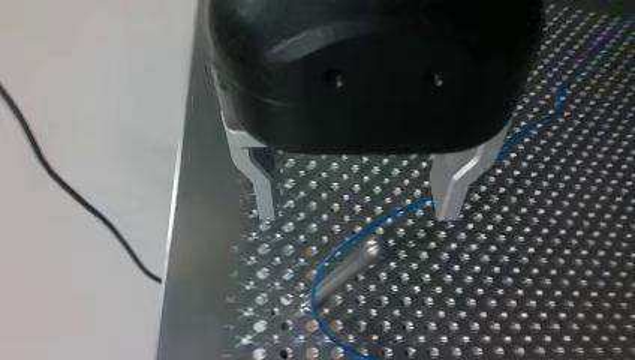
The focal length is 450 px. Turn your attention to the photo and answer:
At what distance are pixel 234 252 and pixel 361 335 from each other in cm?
12.0

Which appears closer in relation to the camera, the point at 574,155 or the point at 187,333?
the point at 187,333

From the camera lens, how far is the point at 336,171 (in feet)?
1.344

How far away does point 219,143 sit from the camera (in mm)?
395

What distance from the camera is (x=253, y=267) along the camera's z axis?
0.361 meters

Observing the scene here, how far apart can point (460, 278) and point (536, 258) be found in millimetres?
85

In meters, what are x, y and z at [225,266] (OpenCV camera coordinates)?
(-0.076, 0.056, 0.356)

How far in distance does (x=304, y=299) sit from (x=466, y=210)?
6.95 inches

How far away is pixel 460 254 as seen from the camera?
0.410 metres

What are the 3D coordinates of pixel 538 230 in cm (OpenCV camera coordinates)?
(20.7, 3.5, 43.9)

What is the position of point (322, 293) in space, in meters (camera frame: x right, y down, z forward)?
(0.000, 0.068, 0.315)

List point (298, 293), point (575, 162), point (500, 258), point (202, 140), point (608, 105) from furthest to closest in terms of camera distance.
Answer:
1. point (608, 105)
2. point (575, 162)
3. point (500, 258)
4. point (202, 140)
5. point (298, 293)

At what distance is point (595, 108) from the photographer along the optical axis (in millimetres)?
522

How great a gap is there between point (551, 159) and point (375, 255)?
33.4cm

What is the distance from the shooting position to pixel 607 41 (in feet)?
1.874

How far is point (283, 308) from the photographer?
35.5cm

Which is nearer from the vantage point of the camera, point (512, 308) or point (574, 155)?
point (512, 308)

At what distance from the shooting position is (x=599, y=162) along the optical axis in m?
0.492

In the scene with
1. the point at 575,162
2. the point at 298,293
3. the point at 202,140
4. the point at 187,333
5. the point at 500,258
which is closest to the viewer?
the point at 187,333

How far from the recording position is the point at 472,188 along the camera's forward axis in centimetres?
44.1

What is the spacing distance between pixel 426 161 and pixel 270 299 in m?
0.196

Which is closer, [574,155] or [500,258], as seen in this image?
[500,258]

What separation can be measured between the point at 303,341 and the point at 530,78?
1.266 ft
